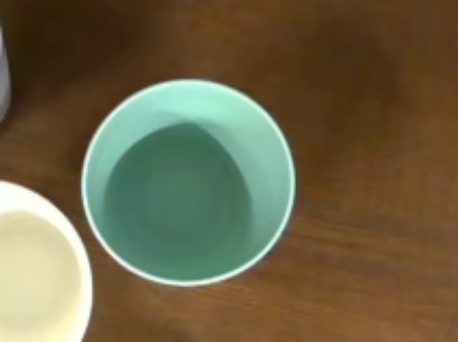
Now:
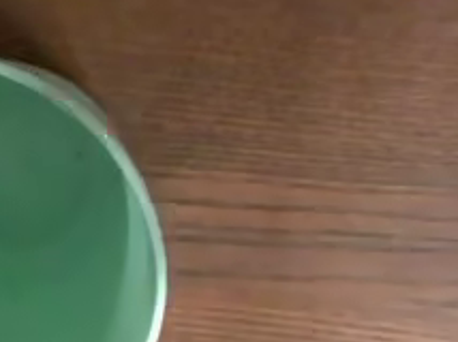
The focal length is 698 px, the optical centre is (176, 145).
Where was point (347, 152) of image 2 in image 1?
[362, 213]
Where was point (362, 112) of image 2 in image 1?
[371, 190]
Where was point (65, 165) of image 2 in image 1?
[202, 198]
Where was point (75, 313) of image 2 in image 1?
[218, 257]
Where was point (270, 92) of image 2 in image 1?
[321, 173]
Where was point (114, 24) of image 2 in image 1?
hidden
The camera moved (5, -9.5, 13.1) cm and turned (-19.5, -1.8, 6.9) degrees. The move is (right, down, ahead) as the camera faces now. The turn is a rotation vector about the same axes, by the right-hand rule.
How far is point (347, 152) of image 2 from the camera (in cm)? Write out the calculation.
Match in image 1: (362, 213)
Lens distortion: small
Corrected for the turn = (362, 213) rotated by (19.5, 1.8, -6.9) degrees = (384, -54)
Shift in y = -54 - 152 = -206 px
Pixels from centre = -54 - 145 = -199 px
Depth = (focal length × move down - pixels from centre × move ahead) / shift = (698 × (-9.5) - (-199) × 13.1) / (-206) = (-6631 - (-2606.9)) / (-206) = -4024.1 / (-206) = 19.5 cm
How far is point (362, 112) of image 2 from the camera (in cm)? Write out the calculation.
Match in image 1: (371, 190)
Lens distortion: small
Corrected for the turn = (371, 190) rotated by (19.5, 1.8, -6.9) degrees = (393, -80)
Shift in y = -80 - 112 = -192 px
Pixels from centre = -80 - 145 = -225 px
Depth = (focal length × move down - pixels from centre × move ahead) / shift = (698 × (-9.5) - (-225) × 13.1) / (-192) = (-6631 - (-2947.5)) / (-192) = -3683.5 / (-192) = 19.2 cm
